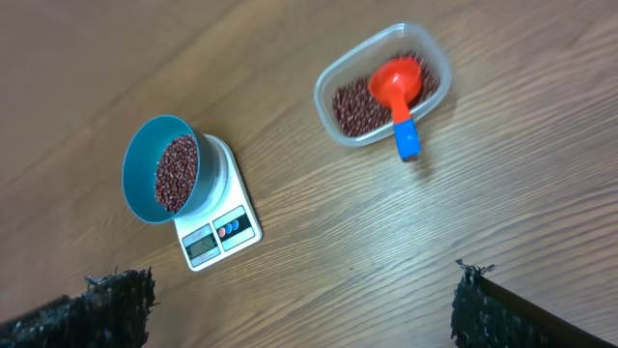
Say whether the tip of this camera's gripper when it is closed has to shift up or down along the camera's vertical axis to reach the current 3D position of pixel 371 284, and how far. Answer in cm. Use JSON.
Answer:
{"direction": "down", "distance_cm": 11.6}

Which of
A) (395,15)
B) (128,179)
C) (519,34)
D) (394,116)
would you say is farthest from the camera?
(128,179)

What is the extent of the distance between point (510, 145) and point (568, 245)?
0.409 feet

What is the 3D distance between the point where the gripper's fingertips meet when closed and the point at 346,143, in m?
0.310

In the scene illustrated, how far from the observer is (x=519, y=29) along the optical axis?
1.280 ft

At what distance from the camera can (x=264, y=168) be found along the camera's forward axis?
519 mm

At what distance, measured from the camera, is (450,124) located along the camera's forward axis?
16.09 inches

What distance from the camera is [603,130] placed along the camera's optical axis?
341 mm

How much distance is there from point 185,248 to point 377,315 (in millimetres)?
332

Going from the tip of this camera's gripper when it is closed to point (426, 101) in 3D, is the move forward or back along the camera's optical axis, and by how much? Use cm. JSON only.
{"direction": "forward", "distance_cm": 25.7}

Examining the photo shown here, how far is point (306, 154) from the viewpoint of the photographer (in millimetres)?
490

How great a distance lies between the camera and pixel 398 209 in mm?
421

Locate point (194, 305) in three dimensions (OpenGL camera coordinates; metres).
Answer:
(-0.193, -0.231, -0.539)

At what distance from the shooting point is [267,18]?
22.10 inches

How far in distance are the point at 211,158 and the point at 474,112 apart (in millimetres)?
373

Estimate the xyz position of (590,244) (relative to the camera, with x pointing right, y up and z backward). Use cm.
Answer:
(30.5, -7.7, -33.3)

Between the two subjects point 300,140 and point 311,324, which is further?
point 300,140

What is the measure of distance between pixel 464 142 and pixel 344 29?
25.4 centimetres

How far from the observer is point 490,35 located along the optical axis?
40.3cm

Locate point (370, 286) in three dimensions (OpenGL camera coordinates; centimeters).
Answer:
(8.7, -15.4, -42.2)

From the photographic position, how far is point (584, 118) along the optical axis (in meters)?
0.350

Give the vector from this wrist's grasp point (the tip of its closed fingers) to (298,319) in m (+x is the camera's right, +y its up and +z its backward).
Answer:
(-0.011, -0.180, -0.363)

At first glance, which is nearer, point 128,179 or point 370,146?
point 370,146

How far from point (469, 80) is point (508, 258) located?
22.5cm

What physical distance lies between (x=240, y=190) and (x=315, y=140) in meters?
0.144

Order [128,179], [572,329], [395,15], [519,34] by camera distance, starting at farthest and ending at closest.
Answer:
[128,179] > [395,15] > [519,34] > [572,329]

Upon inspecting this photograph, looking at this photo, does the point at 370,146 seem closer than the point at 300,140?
Yes
